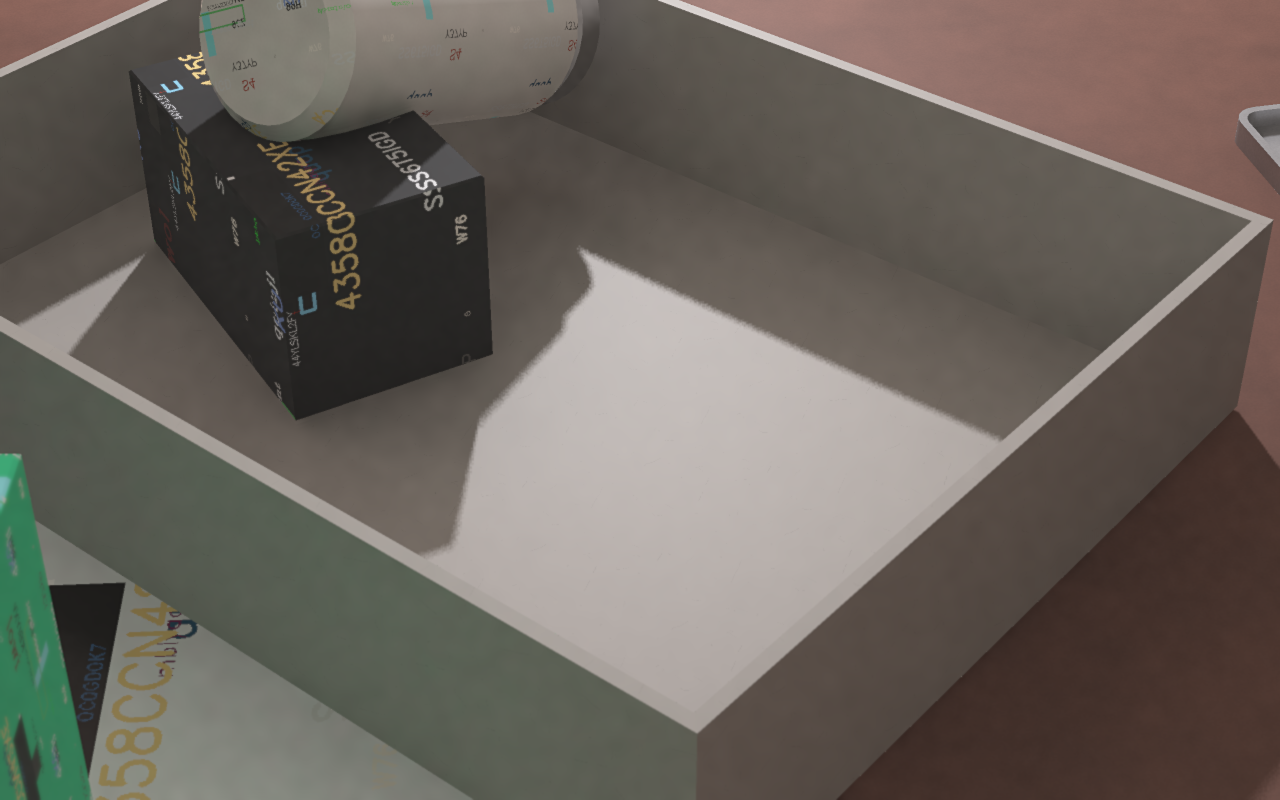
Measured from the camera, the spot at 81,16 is 101cm away.
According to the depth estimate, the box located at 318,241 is 73cm from the camera.
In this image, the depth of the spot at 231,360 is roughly 79cm.
